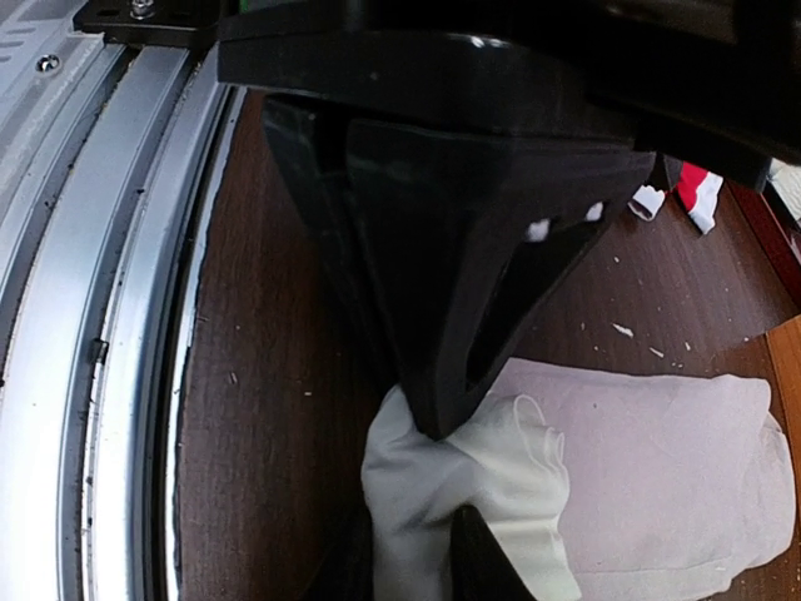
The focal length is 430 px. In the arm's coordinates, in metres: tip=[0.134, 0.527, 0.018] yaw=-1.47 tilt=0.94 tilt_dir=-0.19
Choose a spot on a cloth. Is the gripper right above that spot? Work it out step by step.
Cloth: at (498, 463)
Spot straight below the gripper: (412, 526)
Offset right in the image ≈ 0.022 m
Offset up in the image ≈ 0.015 m
Image right, in the arm's axes = (cos(yaw), sin(yaw)) = (cos(-1.47), sin(-1.47)) = (0.101, -0.995)
Image up, in the arm's axes = (-sin(yaw), cos(yaw)) = (0.995, 0.101)
Move = offset right * image right + offset up * image up = 0.022 * (0.101, -0.995) + 0.015 * (0.995, 0.101) = (0.017, -0.020) m
Target = tip + move = (0.134, 0.527) + (0.017, -0.020) = (0.151, 0.507) m
Length of the move = sqrt(0.017^2 + (-0.020)^2) = 0.026 m
Lined up (within 0.02 m)? 0.026 >= 0.02, so no
